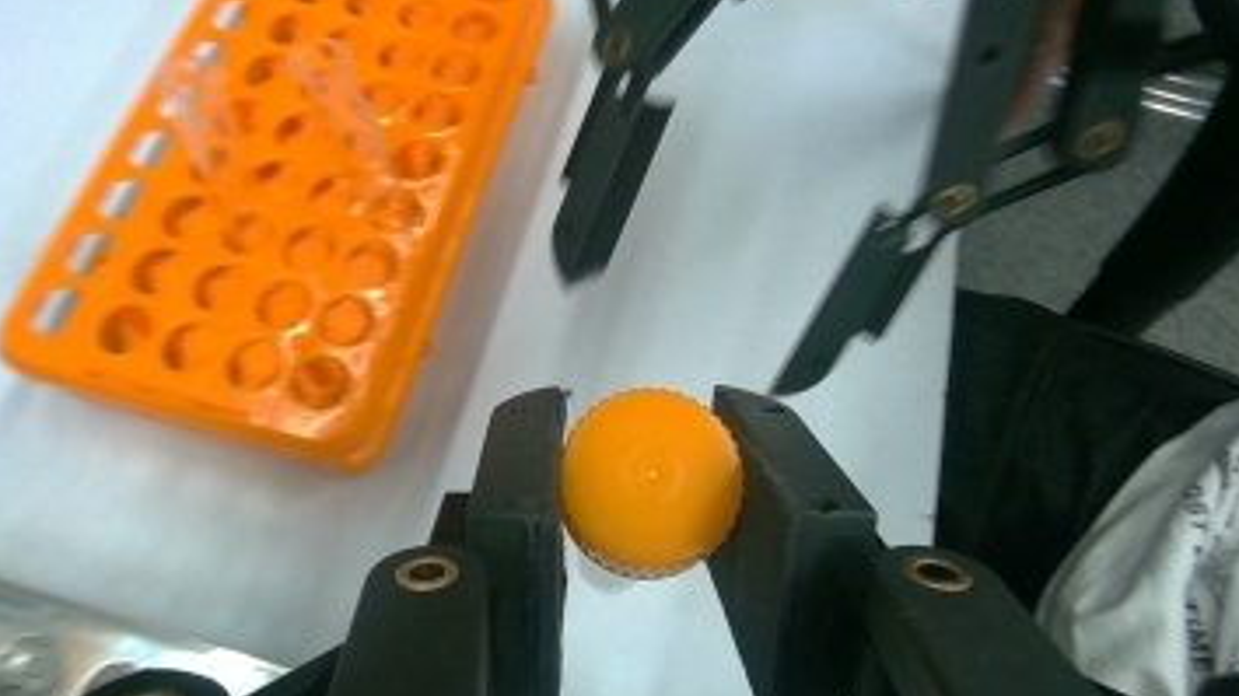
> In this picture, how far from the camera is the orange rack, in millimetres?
252
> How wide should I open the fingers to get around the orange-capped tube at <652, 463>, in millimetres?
20
